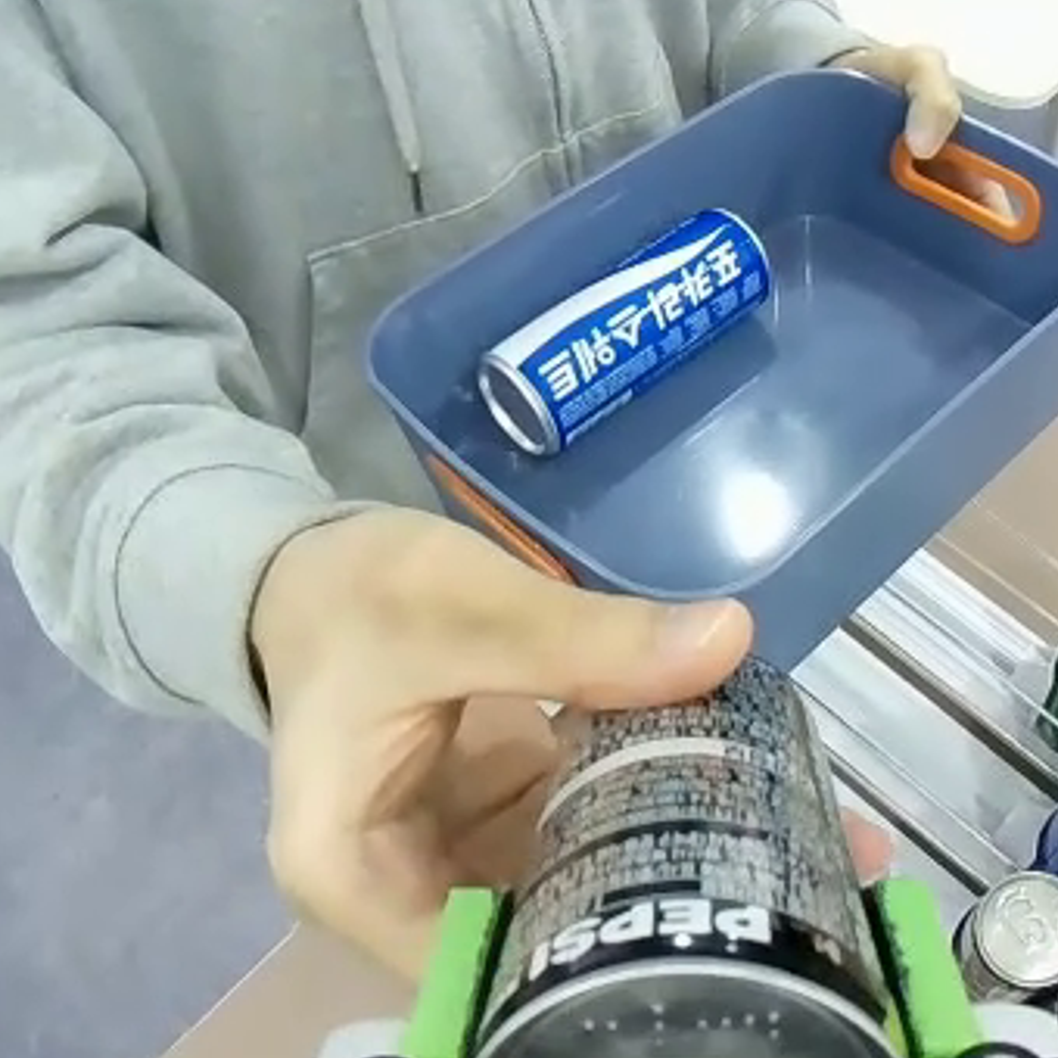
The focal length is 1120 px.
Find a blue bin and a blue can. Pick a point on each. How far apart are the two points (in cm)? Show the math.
Blue bin: at (804, 455), depth ≈ 47.4 cm
Blue can: at (695, 284), depth ≈ 46.7 cm
Gap across the image ≈ 8.7 cm
Depth gap = 47.4 − 46.7 = 0.7 cm
Distance = √(gap across the image² + depth gap²) = √(8.7² + 0.7²) = 8.7 cm
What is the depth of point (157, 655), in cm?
28.4
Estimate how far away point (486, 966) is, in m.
0.129
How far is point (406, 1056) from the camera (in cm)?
10.8
